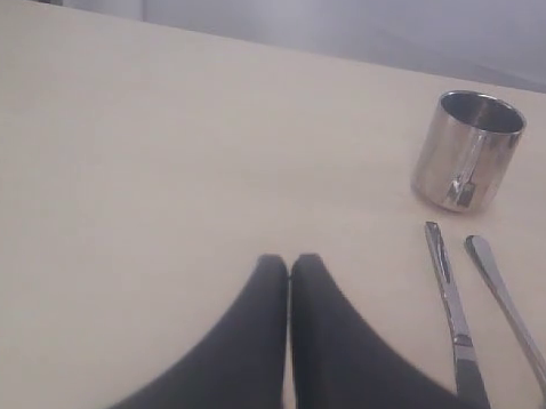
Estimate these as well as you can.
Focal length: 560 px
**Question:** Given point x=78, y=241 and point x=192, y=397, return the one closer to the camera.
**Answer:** Point x=192, y=397 is closer.

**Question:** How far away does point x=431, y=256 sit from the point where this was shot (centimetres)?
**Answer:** Maybe 39.0cm.

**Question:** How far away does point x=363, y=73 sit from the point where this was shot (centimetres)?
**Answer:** It's 61.6cm away.

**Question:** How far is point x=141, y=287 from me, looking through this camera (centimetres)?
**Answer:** It's about 32.8cm away.

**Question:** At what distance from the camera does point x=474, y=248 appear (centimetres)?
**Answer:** 40.1cm, roughly.

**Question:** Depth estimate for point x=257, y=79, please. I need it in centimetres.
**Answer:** Approximately 55.9cm.

